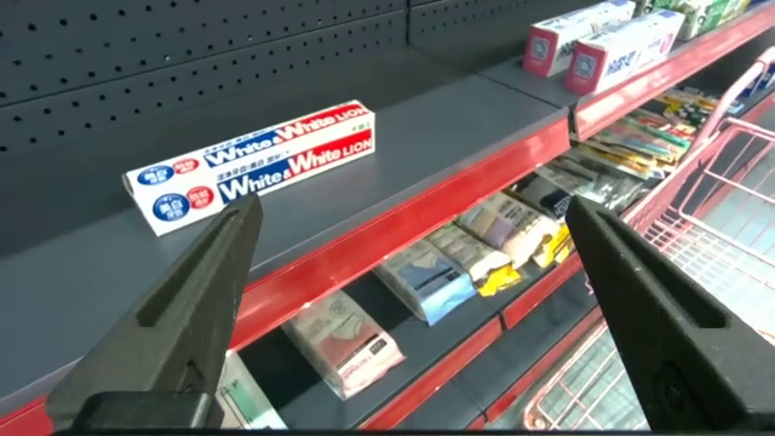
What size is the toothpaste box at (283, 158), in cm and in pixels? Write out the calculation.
Physical size ≈ 19.6 cm
Endpoints: (137, 205), (373, 130)
Size in the image = √((373 - 137)² + (205 - 130)²) = 248 px
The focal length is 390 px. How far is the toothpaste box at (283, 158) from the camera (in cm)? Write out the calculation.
Depth = focal length · physical size / size in the image = 390 · 19.6 / 248 = 30.8 cm
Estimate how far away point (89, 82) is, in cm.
39.2
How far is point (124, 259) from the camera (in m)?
0.28
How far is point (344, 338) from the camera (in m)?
0.63
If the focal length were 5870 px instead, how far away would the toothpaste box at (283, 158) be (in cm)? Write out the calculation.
Depth = focal length · physical size / size in the image = 5870 · 19.6 / 248 = 463.9 cm
